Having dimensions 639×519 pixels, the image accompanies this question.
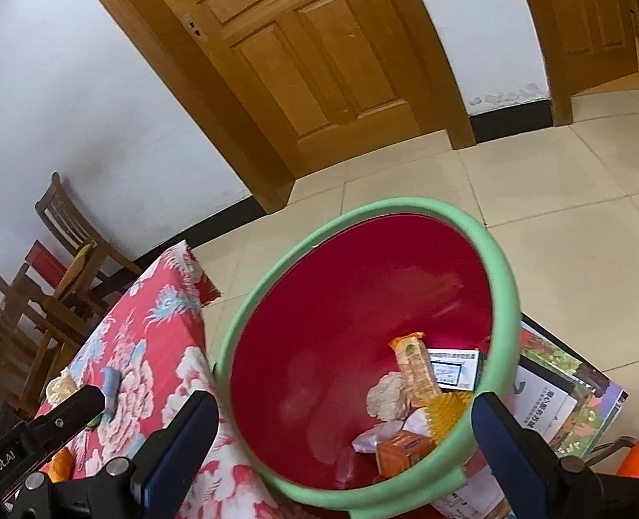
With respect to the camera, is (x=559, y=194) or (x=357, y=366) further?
(x=559, y=194)

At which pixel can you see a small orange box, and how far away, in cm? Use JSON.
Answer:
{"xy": [400, 448], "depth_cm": 30.5}

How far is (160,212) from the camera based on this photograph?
1.677 metres

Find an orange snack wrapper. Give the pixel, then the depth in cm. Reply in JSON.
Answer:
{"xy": [414, 371], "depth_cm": 38.9}

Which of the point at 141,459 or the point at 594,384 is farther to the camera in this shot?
the point at 594,384

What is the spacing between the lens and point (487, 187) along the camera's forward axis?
3.313 ft

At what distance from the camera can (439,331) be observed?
39.8 centimetres

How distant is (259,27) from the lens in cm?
114.7

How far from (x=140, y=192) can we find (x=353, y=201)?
1.109 metres

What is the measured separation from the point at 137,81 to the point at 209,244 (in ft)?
3.080

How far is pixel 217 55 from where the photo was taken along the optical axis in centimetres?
124.9

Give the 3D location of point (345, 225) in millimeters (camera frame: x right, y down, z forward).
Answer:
(24, -32, 314)

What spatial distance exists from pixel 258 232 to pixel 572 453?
1453mm

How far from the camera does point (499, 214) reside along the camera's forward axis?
0.911 meters

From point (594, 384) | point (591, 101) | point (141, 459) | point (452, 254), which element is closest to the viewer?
point (141, 459)

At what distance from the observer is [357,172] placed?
1.460m

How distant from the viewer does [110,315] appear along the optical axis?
17.78 inches

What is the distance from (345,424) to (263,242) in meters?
1.156

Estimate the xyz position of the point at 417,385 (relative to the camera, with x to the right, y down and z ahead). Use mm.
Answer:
(120, 154, 382)
